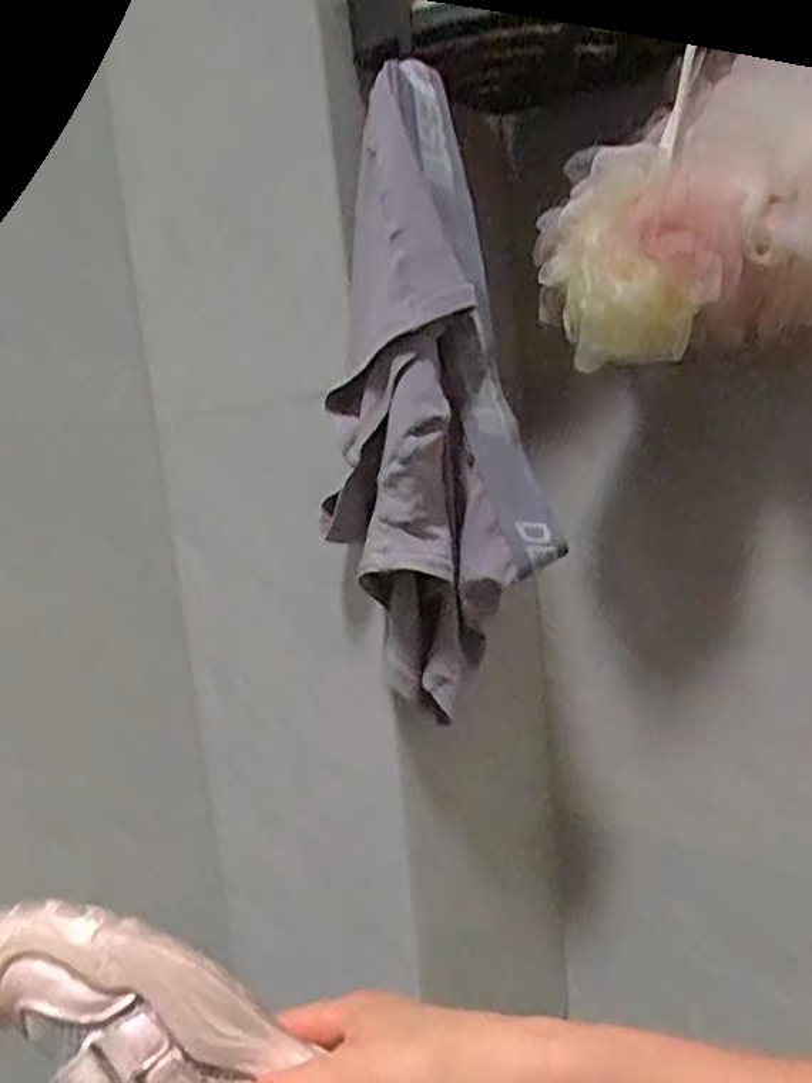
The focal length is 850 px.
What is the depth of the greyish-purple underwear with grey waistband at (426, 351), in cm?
53.7
